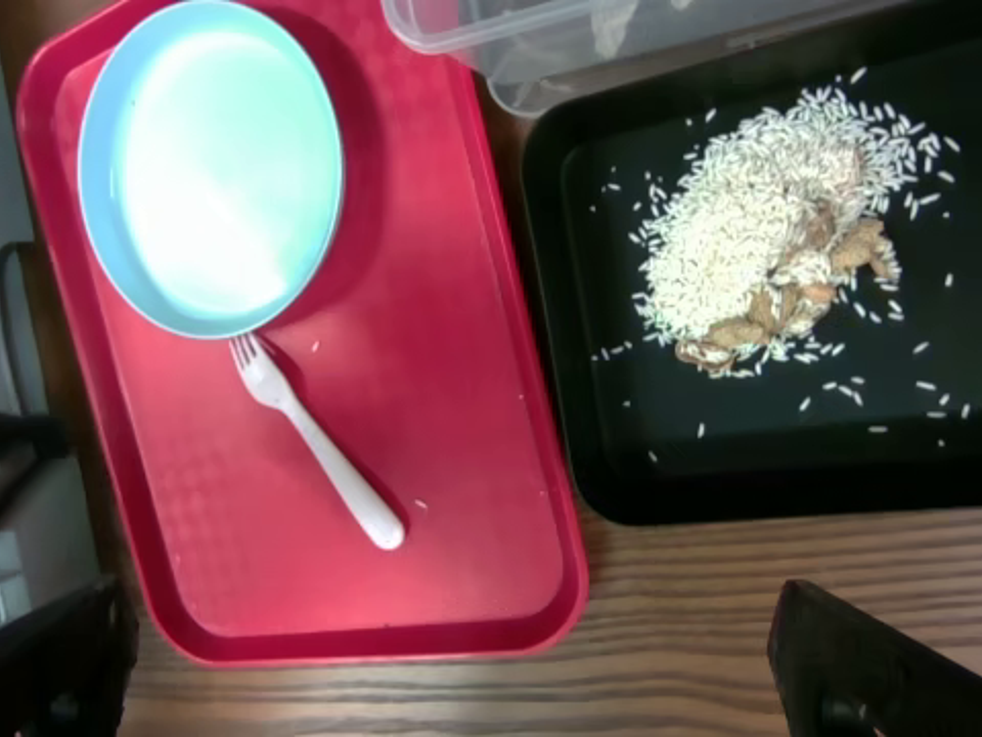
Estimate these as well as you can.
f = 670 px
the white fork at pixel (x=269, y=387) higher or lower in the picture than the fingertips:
higher
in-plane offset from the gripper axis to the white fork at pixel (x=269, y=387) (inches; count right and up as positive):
(-4.3, -4.0)
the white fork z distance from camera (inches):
15.3
